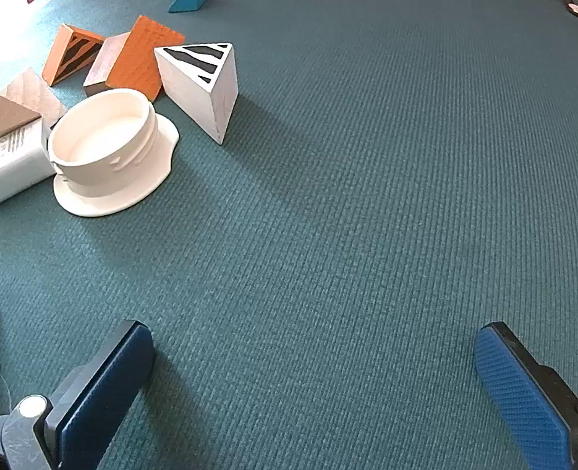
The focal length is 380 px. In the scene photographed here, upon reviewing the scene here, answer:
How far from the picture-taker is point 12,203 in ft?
0.496

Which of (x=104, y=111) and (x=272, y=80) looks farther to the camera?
(x=272, y=80)

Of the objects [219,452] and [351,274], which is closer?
[219,452]

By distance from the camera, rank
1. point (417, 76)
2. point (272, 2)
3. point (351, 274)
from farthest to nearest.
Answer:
point (272, 2) > point (417, 76) > point (351, 274)

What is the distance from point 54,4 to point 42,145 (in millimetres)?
323

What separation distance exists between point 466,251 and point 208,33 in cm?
21.1

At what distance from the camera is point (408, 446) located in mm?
93

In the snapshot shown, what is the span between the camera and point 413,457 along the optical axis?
0.298 feet

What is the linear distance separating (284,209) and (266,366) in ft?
0.192

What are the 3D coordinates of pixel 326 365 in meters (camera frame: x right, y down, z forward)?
(0.011, 0.039, 0.109)

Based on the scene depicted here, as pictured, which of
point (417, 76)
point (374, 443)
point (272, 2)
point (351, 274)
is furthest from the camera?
point (272, 2)

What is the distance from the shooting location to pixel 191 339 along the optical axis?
115mm

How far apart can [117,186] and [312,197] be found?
0.260 feet

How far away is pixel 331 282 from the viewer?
124mm

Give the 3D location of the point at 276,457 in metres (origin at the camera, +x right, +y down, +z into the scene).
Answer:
(-0.004, 0.062, 0.094)

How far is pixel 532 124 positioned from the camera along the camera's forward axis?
0.550 feet

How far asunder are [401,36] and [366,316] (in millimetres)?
192

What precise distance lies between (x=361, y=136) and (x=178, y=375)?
121 millimetres

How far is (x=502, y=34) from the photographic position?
0.227m

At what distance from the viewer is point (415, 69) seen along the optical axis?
7.65 inches

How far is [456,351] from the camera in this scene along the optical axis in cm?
10.8

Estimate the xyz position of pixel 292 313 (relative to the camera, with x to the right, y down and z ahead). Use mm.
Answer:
(1, 25, 119)

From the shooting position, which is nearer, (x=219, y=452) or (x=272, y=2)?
(x=219, y=452)
